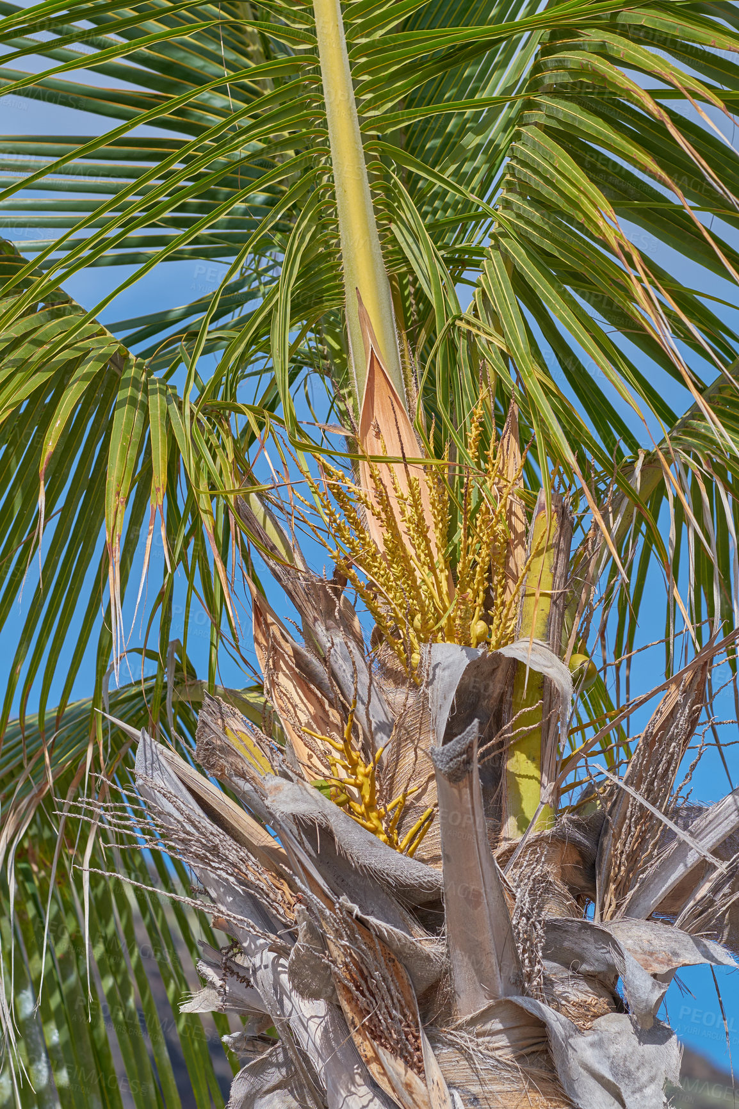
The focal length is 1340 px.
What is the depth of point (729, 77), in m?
2.561
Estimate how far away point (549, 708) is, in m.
2.239
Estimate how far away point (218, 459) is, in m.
2.449
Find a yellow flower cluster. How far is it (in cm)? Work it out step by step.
Location: (427, 551)
Edge pixels: (372, 460), (492, 647)
Apparent size = sqrt((492 - 372)^2 + (647 - 460)^2) = 222 px
Physical size ≈ 39.0 cm
Distance = focal length * physical size / apparent size = 1340 * 39.0 / 222 = 235.4 cm
